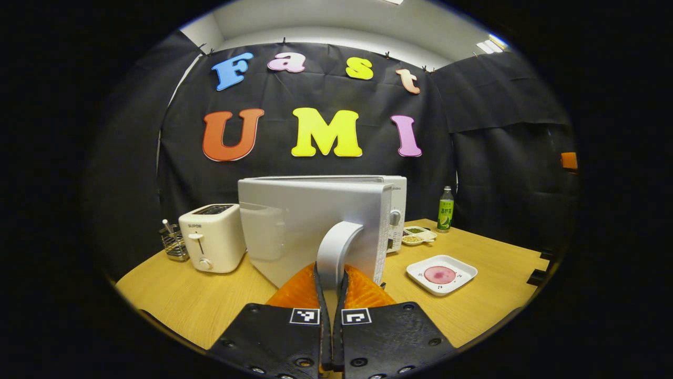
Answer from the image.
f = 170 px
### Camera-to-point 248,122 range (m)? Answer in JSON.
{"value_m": 0.704}

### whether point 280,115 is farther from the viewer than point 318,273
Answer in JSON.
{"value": true}

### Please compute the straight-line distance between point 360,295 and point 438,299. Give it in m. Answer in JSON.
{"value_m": 0.292}

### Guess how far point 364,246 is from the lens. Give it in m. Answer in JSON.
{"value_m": 0.137}

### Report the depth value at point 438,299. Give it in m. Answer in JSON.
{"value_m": 0.222}

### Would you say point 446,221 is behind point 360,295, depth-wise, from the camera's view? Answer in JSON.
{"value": true}

